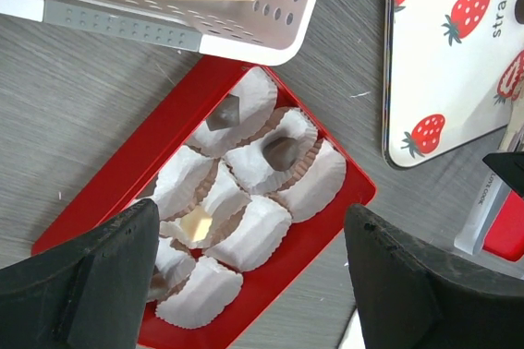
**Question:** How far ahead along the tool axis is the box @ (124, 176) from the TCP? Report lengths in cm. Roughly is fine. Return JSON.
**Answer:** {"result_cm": 9}

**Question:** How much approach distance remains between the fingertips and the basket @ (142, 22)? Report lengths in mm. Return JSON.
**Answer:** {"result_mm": 103}

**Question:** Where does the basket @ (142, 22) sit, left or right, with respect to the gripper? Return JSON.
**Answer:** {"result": "left"}

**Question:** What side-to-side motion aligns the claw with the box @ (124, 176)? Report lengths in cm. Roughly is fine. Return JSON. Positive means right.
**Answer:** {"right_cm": -9}

